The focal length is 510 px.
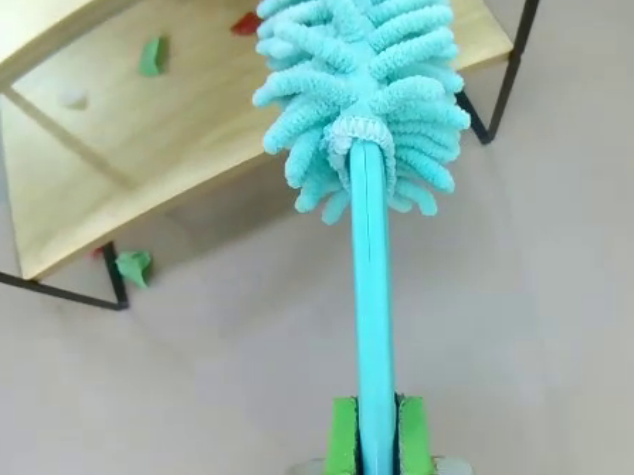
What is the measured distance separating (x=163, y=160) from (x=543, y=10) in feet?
1.472

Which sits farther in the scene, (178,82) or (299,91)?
(178,82)

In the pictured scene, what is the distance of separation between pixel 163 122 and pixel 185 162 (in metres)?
0.039

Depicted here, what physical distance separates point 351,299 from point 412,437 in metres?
0.350

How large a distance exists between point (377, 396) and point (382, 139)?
65 mm

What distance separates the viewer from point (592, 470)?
0.390 meters

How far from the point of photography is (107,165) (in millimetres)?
358

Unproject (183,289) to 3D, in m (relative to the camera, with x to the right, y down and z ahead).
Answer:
(-0.132, 0.050, 0.497)

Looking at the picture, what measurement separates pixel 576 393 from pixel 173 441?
1.264ft

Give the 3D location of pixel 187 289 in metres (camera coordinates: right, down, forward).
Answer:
(-0.128, 0.050, 0.497)

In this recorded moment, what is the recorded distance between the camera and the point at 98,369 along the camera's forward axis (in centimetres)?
49.3

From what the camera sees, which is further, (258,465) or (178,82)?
(258,465)

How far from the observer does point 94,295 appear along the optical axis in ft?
1.683

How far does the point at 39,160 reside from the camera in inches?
14.68

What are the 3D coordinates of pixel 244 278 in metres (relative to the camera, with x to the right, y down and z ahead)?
(-0.069, 0.039, 0.489)

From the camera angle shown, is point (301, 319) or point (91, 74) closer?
point (91, 74)

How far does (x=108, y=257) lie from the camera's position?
1.703 ft

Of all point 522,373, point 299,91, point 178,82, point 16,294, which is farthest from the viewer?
point 16,294

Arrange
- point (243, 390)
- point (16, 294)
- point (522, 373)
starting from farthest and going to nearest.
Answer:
point (16, 294), point (243, 390), point (522, 373)

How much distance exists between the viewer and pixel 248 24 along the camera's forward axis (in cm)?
36.4

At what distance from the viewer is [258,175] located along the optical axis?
51.5 centimetres

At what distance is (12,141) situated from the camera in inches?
15.18

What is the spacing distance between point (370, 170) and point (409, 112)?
0.024 metres
